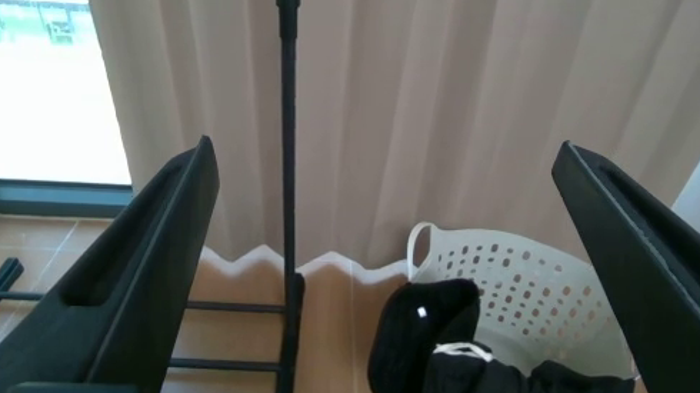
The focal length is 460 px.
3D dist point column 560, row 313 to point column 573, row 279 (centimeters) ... 9
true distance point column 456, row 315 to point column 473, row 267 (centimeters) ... 34
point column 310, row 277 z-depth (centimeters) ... 132
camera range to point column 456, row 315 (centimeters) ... 75
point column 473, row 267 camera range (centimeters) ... 107
